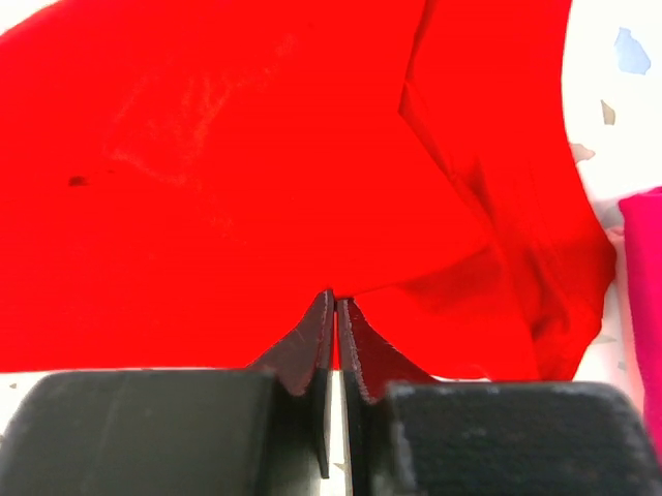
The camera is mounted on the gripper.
depth from camera for pixel (316,369)
[A] 4.5 cm
[B] 2.5 cm
[C] 1.4 cm
[D] 8.0 cm
Answer:
D
Compared with pixel (277,171), is pixel (471,137) farther from the camera?
[A] No
[B] Yes
Answer:
A
Please tell me the depth of pixel (511,22) as seen from the camera.
[A] 84.1 cm
[B] 49.2 cm
[C] 28.8 cm
[D] 16.9 cm
Answer:
D
Which of pixel (454,322) and pixel (84,355) is at the front, depth-wise?
[A] pixel (84,355)
[B] pixel (454,322)
Answer:
B
From where this photo was taken, how far away is pixel (360,121)?
[A] 7.9 cm
[B] 19.5 cm
[C] 30.7 cm
[D] 12.4 cm
Answer:
B
How far is it from pixel (360,121) over to pixel (277,171)?
[A] 7.3 cm
[B] 15.1 cm
[C] 10.5 cm
[D] 5.1 cm
Answer:
D
